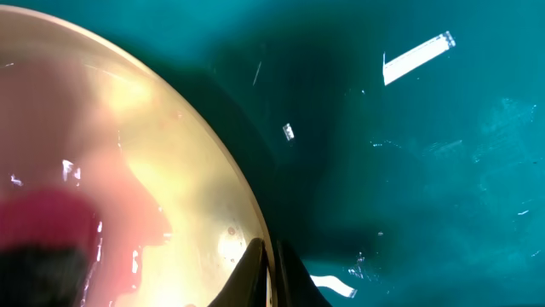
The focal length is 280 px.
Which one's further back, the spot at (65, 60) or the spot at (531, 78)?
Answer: spot at (65, 60)
